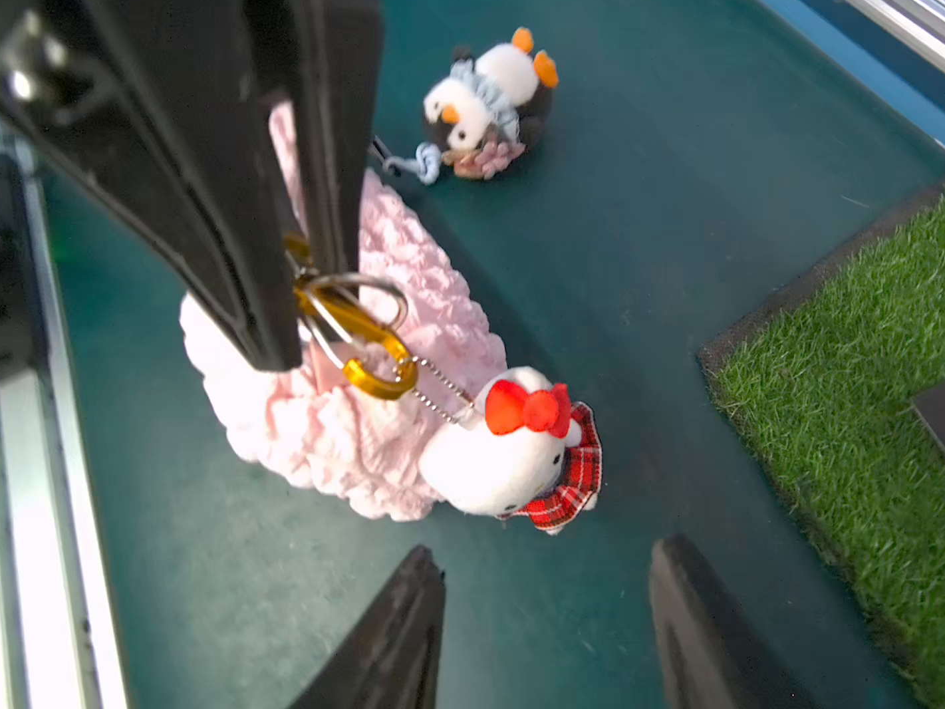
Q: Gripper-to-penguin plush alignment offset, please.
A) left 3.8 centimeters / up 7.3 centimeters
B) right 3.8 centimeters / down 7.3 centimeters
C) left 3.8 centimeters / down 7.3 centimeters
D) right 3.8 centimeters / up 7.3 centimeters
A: A) left 3.8 centimeters / up 7.3 centimeters
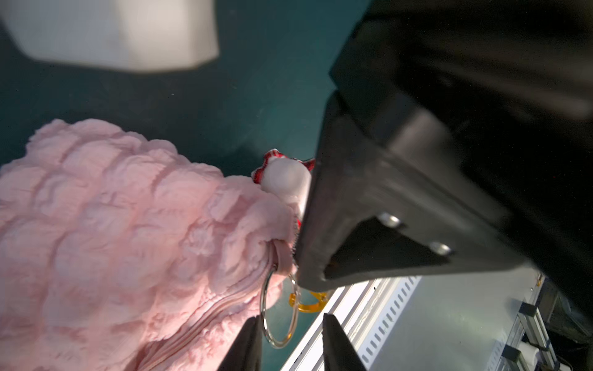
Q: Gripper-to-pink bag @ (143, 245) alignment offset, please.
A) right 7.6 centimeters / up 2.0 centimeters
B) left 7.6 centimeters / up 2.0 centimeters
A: B) left 7.6 centimeters / up 2.0 centimeters
